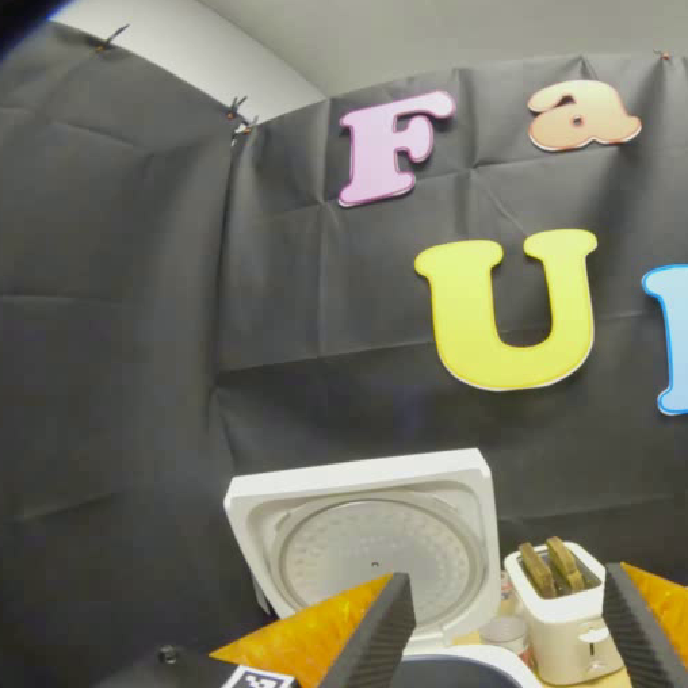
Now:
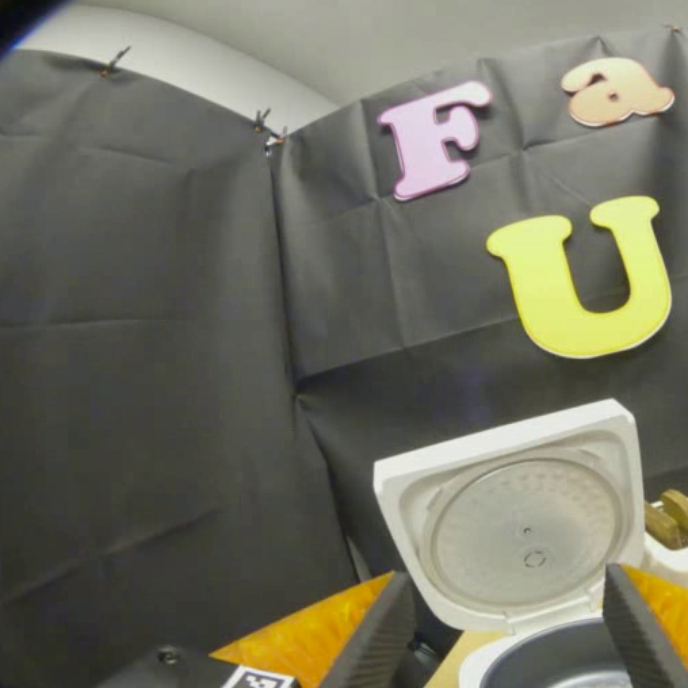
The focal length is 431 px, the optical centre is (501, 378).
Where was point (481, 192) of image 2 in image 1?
[422, 207]
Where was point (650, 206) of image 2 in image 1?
[589, 241]
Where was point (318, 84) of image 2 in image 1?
[312, 74]
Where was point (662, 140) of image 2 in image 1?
[619, 172]
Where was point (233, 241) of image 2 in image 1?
[178, 229]
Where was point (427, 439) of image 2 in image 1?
[325, 452]
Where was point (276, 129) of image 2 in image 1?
[248, 117]
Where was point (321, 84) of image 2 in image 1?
[314, 74]
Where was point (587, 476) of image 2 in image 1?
[436, 522]
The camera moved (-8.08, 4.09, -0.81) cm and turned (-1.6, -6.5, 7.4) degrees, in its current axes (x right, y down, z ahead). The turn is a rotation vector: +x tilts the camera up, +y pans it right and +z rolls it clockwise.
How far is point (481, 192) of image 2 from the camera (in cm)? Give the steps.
Match in image 1: (422, 207)
Lens distortion: too large to triangulate
Estimated depth ≈ 85.9 cm
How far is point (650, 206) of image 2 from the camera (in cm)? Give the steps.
Match in image 1: (589, 241)
Lens distortion: too large to triangulate
Estimated depth ≈ 79.3 cm
